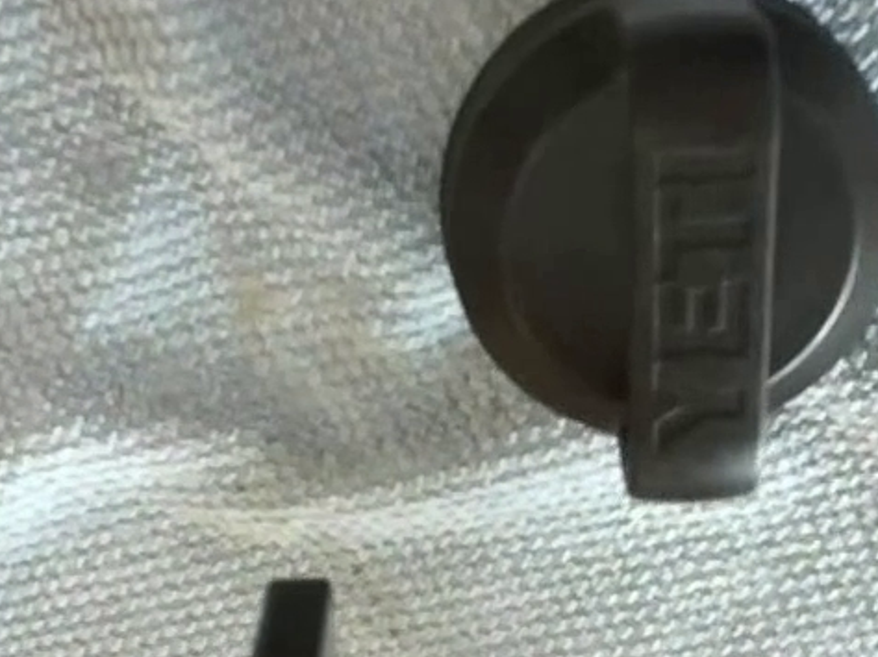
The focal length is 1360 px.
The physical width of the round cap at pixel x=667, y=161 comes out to 3 inches.
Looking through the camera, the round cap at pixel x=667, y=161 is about 7 inches away.
